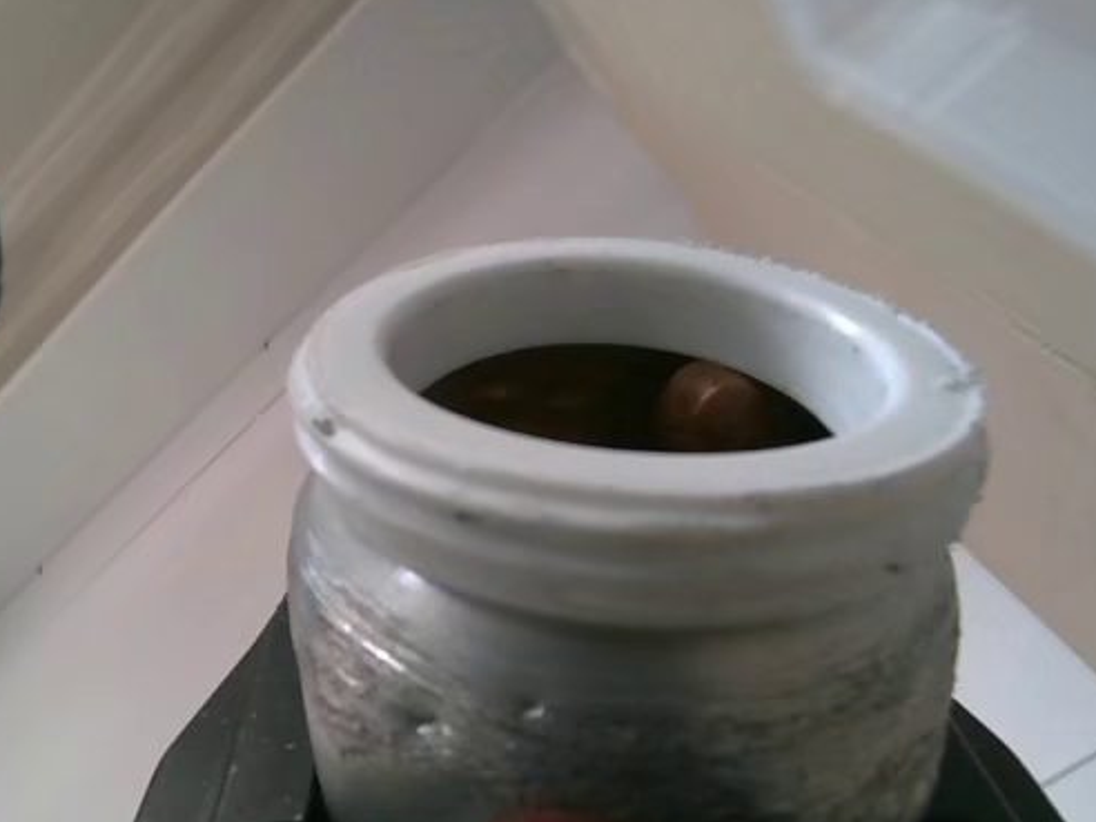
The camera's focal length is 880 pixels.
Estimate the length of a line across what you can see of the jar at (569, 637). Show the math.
Physical span ≈ 4.5 cm
Opposite edges: (293, 628), (954, 650)
Apparent span = √((954 − 293)² + (650 − 628)²) = 661 px
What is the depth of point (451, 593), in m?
0.053
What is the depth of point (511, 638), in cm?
5.2
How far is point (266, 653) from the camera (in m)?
0.074
